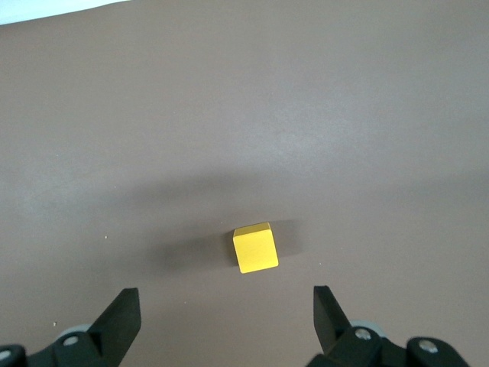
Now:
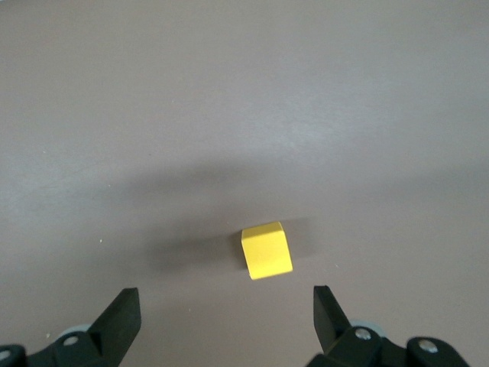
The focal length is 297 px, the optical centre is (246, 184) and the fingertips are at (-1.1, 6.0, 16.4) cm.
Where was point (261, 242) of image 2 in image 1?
[250, 240]
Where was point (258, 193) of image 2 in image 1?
[250, 197]
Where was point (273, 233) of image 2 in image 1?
[261, 232]
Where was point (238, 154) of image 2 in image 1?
[231, 160]
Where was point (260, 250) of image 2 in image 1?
[249, 247]
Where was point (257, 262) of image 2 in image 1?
[246, 258]
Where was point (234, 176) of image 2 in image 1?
[228, 181]
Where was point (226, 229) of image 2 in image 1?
[220, 229]
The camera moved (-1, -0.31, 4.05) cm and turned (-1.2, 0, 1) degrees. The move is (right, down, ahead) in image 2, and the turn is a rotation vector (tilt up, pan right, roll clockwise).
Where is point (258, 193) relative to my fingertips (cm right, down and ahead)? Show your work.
Match in image 1: (250, 197)
Lens distortion: small
With the camera's turn undone = (250, 197) rotated by (1.2, 0, -1) degrees = (250, 191)
Shift in x = 250 − 258 = -8 px, too small to triangulate
Depth by eye ≈ 38.0 cm
Right of the camera = (x − centre x) × depth / focal length = (258 − 246) × 38.0 / 297 = 1.5 cm
Down from the camera = (y − centre y) × depth / focal length = (193 − 184) × 38.0 / 297 = 1.2 cm
From the fingertips = (right, down, depth) − fingertips = (1.5, 1.2, 38.0) − (-1.1, 6.0, 16.4) = (2.6, -4.8, 21.6) cm
Between the fingers? no
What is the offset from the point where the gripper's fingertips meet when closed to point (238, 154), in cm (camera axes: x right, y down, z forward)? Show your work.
Match in image 1: (231, 160)
Lens distortion: small
With the camera's turn undone = (231, 160) rotated by (1.2, 0, -1) degrees = (230, 154)
Shift in x = 230 − 238 = -8 px, too small to triangulate
Depth by eye ≈ 37.5 cm
Right of the camera = (x − centre x) × depth / focal length = (238 − 246) × 37.5 / 297 = -1.0 cm
Down from the camera = (y − centre y) × depth / focal length = (154 − 184) × 37.5 / 297 = -3.8 cm
From the fingertips = (right, down, depth) − fingertips = (-1.0, -3.8, 37.5) − (-1.1, 6.0, 16.4) = (0.1, -9.8, 21.1) cm
Between the fingers? no
